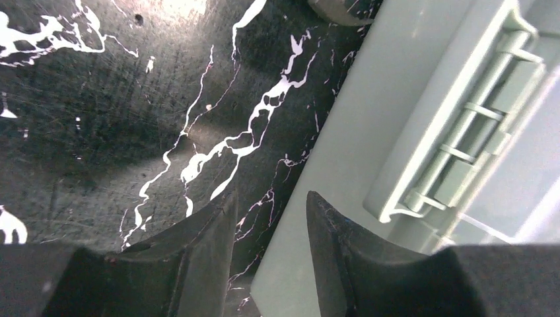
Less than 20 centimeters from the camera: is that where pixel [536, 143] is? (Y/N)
Y
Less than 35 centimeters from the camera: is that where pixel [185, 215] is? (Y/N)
Y
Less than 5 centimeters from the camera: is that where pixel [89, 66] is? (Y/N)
N
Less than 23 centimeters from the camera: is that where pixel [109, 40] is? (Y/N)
Y
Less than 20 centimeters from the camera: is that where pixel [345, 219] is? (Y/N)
Y
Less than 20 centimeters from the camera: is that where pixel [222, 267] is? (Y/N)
Y
